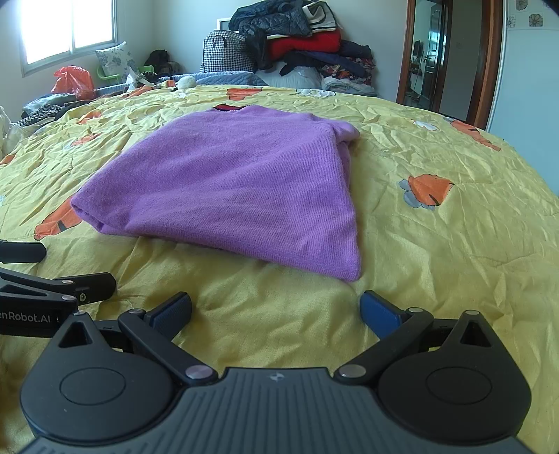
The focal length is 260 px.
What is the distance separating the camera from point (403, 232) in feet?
0.627

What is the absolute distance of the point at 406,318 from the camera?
0.288 feet

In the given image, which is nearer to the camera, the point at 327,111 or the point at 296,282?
the point at 296,282

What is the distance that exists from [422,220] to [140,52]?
10.466 ft

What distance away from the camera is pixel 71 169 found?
0.297 m

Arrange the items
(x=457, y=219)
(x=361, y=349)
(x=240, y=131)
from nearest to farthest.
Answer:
(x=361, y=349) → (x=457, y=219) → (x=240, y=131)

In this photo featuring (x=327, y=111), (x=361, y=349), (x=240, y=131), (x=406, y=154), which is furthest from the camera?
(x=327, y=111)

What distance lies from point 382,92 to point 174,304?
246.1cm

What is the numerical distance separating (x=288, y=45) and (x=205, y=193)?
6.439ft

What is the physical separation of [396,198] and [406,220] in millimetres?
33

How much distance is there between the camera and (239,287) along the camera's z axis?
0.152 metres

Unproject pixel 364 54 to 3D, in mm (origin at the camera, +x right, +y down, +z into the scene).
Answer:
(704, -1469, 1670)

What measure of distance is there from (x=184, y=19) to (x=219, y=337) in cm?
318.5

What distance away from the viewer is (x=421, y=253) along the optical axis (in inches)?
6.77

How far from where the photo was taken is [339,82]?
1.684m

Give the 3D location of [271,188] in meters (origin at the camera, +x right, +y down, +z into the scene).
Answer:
(-0.005, -0.036, 0.201)

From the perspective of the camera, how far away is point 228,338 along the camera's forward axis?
126 mm

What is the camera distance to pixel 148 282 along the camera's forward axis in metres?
0.151

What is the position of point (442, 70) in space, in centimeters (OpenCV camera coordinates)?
(235.5, -237.4, 264.6)

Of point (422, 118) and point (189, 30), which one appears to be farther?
point (189, 30)

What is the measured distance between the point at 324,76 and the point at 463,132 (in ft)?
5.299

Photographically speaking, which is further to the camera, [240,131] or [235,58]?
[235,58]

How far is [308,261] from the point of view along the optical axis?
155 mm
